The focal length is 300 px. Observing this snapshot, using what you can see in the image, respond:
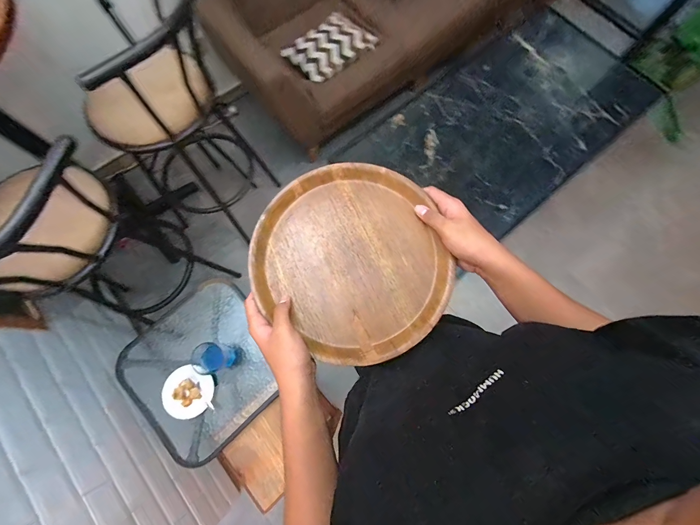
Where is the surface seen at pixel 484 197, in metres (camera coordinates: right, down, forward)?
(0.490, -0.238, 1.111)

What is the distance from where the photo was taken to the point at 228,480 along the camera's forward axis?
1.179 m

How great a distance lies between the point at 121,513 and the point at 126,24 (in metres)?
1.438

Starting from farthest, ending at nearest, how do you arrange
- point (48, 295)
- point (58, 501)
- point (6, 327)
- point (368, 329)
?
1. point (48, 295)
2. point (6, 327)
3. point (58, 501)
4. point (368, 329)

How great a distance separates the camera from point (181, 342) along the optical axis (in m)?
0.994

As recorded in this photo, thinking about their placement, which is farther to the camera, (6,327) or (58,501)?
(6,327)

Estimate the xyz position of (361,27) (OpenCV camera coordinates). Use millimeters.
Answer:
(54, -1119, 1445)

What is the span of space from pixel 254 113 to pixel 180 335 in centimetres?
127.1

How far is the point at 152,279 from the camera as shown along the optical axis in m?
1.466

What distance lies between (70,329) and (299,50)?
1435 mm

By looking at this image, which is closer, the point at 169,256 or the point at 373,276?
the point at 373,276

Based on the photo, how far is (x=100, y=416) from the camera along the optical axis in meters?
0.903

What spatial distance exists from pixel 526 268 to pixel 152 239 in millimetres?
1538

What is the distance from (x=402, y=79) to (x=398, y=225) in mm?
1216

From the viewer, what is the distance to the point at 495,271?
409mm

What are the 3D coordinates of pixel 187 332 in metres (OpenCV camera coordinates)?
(-0.537, 0.231, 1.009)

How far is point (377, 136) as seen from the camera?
3.871 ft

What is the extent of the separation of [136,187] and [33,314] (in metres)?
0.638

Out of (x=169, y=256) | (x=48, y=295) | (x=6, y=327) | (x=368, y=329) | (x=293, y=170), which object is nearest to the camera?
(x=368, y=329)

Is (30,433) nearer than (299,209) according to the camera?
No

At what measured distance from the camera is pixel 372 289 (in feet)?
1.467

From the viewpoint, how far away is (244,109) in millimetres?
1664

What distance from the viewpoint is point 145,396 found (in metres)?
0.933
